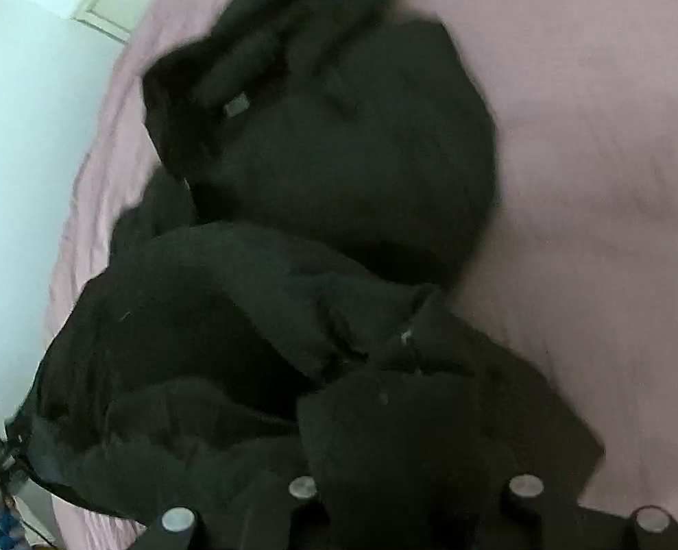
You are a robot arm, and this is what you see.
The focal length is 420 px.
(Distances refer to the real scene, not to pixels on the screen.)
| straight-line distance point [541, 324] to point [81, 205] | 112.5 centimetres. |
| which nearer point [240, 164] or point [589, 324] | Point [589, 324]. |
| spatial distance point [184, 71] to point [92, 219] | 53.1 centimetres. |
